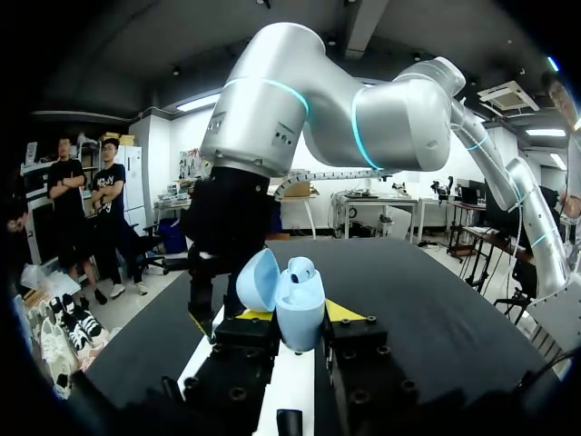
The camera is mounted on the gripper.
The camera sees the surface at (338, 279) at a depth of 0.40 m.
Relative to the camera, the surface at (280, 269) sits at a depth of 0.46 m.
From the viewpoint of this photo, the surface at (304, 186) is 2.38 m away.
